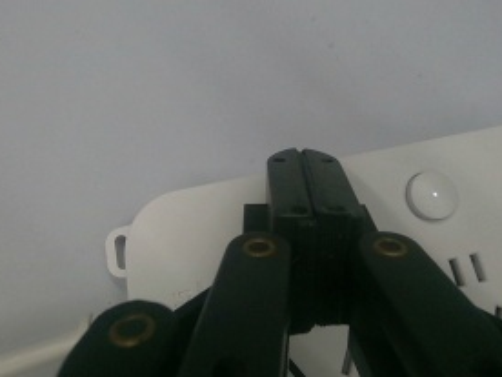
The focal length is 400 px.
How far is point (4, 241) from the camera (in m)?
0.136
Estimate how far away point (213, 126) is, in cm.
15.2
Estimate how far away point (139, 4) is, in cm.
16.7
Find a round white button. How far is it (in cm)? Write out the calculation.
Pixel: (431, 192)
Edge pixels: (406, 195), (457, 195)
Size in the image = 457 - 406 = 51 px
Actual size ≈ 1.5 cm
Depth = focal length * actual size / size in the image = 400 * 1.5 / 51 = 11.8 cm
